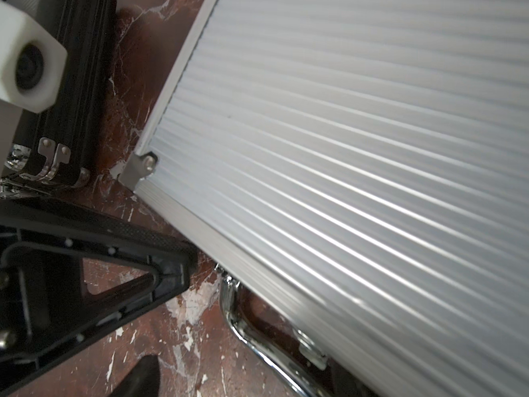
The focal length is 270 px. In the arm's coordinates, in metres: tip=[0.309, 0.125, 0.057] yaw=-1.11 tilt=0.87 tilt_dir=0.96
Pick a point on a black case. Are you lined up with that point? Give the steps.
Black case: at (69, 1)
Spot straight below the gripper: (292, 346)
Error right in the image ≈ -0.177 m
Error up in the image ≈ 0.255 m
Image right, in the arm's axes = (cos(yaw), sin(yaw)) = (cos(-1.11), sin(-1.11)) = (0.445, -0.896)
Image up, in the arm's axes = (-sin(yaw), cos(yaw)) = (0.896, 0.445)
Move = error right × image right + error up × image up = -0.177 × (0.445, -0.896) + 0.255 × (0.896, 0.445) = (0.150, 0.272) m
Target = tip + move = (0.309, 0.125) + (0.150, 0.272) = (0.459, 0.397) m
Distance to move = √(0.150² + 0.272²) = 0.311 m
Lined up (within 0.02 m)? 0.311 ≥ 0.02, so no
